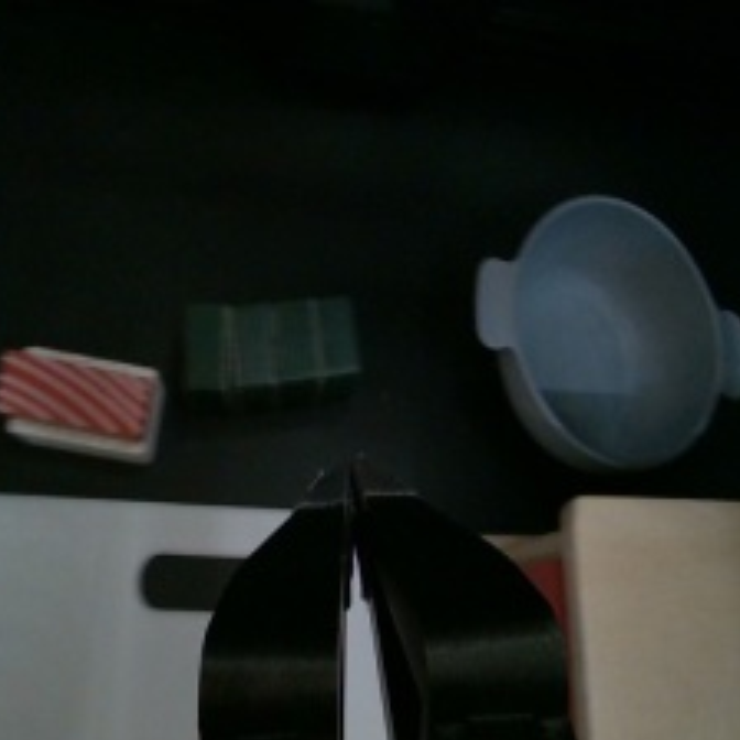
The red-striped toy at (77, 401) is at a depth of 0.281 m.
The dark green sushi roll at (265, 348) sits 0.289 m from the camera.
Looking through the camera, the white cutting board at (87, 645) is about 0.276 m away.
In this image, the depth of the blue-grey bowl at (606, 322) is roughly 0.339 m.
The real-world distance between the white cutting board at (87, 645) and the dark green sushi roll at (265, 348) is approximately 0.154 m.
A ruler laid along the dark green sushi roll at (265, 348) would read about 0.096 m.
